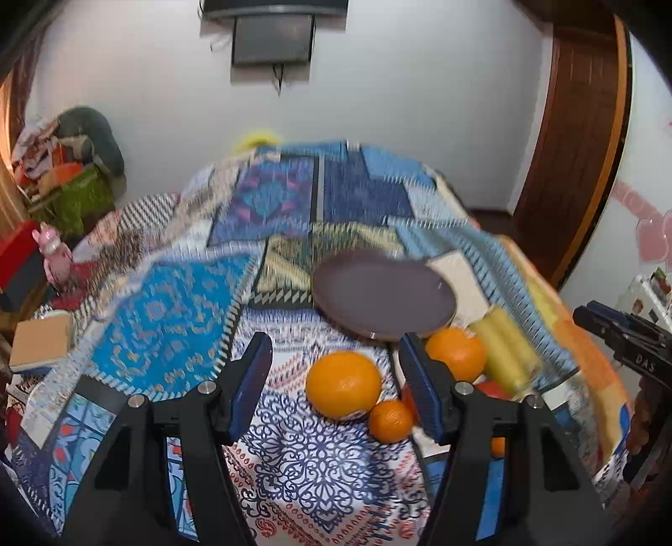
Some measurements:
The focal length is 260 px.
From where the picture was taken, the quilt at x=177, y=319 is about 10.5 in away.
From where the picture was taken, point x=392, y=337 is about 10.1 in away.
Point x=121, y=245 sits deeper in the scene than point x=298, y=478, by 19.0 in.
Of the oranges at x=343, y=385 and the plate at x=382, y=296, the camera is farther from the plate.
From the viewpoint of this photo, point x=181, y=208 is 23.4 in away.
The camera is separated from point x=397, y=103 by 49.6 in.
Along the camera's viewing axis, point x=484, y=215 is 78.0 in out.
